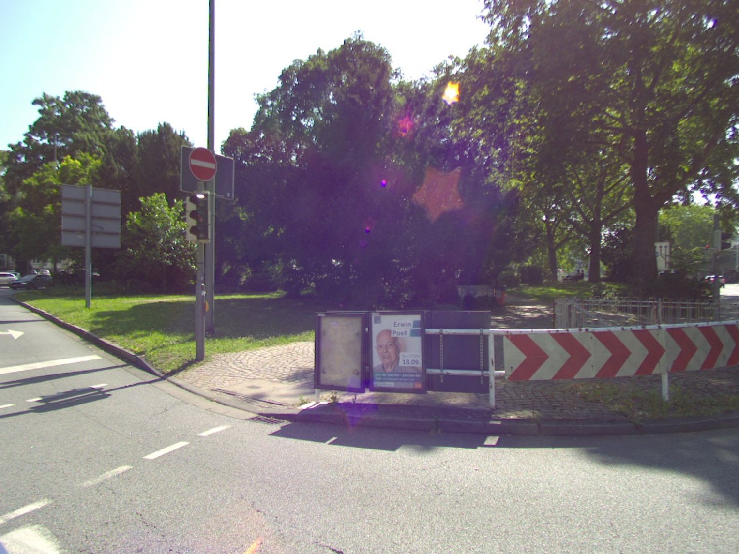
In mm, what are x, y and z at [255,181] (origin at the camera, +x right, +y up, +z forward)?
(-4478, 3636, 18696)

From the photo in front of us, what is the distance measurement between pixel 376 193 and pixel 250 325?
6.21 metres

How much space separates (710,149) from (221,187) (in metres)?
21.4

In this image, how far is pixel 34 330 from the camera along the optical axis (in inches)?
563

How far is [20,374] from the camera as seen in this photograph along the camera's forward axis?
7.85 m

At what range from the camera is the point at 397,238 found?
1649cm

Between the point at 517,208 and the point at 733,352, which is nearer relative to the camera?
the point at 733,352

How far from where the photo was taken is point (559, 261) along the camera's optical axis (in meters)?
75.6

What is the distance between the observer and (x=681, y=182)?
21161 millimetres

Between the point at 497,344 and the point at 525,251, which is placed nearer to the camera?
the point at 497,344

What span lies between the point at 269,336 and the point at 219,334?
1.30 meters

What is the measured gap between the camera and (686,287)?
1894 cm

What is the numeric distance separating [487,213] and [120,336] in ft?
42.6

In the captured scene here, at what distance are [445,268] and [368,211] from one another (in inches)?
196

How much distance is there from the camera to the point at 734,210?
4049cm

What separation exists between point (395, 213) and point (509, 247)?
5.24 meters

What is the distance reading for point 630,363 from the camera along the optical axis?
220 inches

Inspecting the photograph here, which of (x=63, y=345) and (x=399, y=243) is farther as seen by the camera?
(x=399, y=243)

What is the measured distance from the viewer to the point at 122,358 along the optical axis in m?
9.58

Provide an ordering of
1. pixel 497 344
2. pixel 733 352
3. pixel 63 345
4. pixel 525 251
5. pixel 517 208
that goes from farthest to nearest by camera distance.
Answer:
pixel 517 208, pixel 525 251, pixel 63 345, pixel 733 352, pixel 497 344

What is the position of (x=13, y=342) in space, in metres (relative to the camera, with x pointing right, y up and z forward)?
(-8.79, -1.57, 11.51)

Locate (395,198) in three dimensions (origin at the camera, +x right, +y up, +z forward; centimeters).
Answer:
(97, 290, 1838)

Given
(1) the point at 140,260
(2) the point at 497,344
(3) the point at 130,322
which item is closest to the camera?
(2) the point at 497,344
